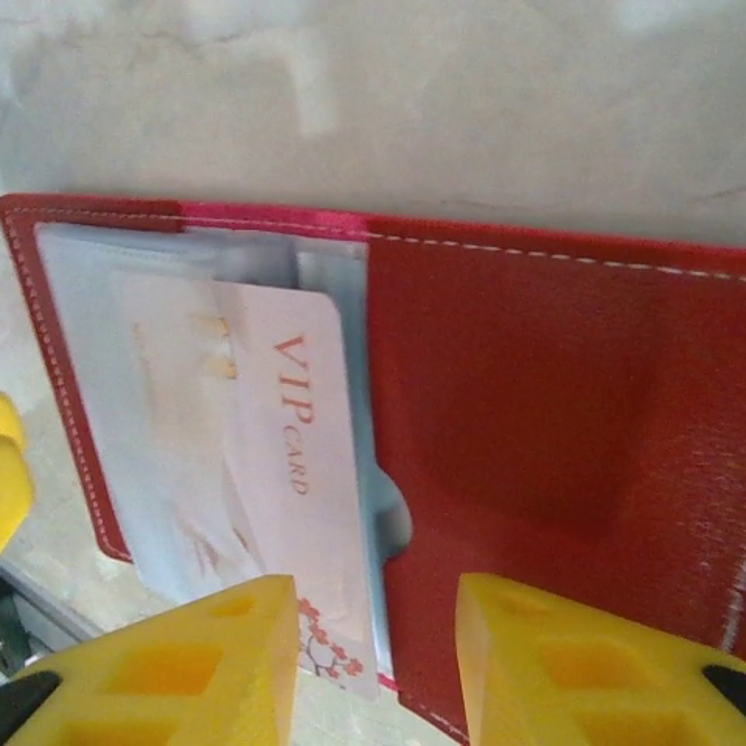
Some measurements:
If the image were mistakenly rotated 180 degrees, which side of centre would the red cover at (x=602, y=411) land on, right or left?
Left.
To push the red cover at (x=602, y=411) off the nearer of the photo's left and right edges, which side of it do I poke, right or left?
Left.
